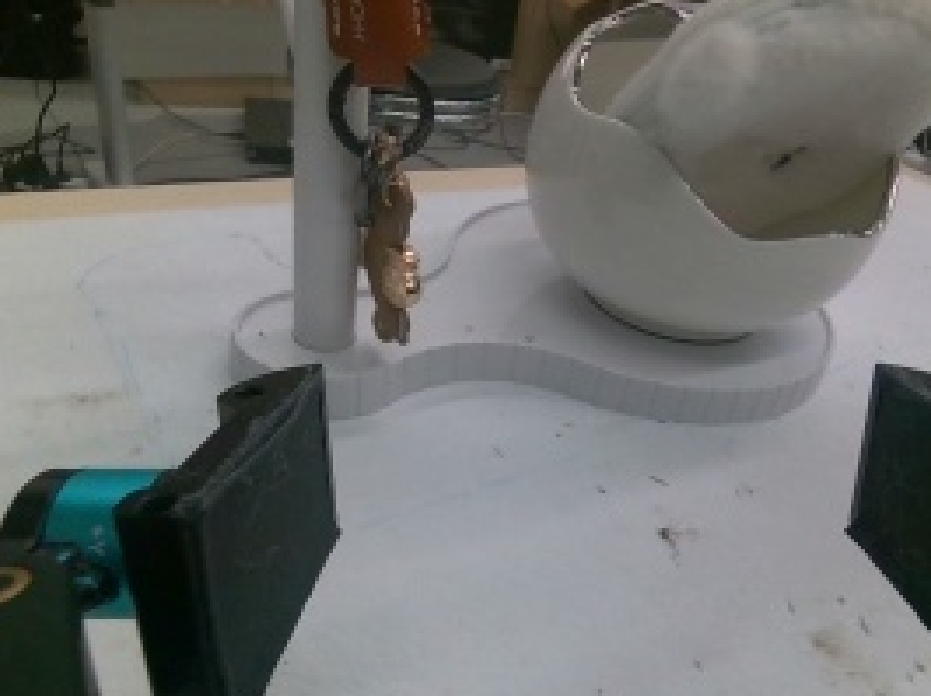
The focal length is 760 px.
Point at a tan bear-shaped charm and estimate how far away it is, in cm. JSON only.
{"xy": [390, 260], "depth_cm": 21.9}
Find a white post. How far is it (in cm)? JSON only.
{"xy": [323, 232], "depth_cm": 22.4}
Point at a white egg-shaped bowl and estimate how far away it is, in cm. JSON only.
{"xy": [701, 285], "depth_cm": 25.0}
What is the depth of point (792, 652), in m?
0.194
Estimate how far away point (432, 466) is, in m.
0.227
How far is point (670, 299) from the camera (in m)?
0.259
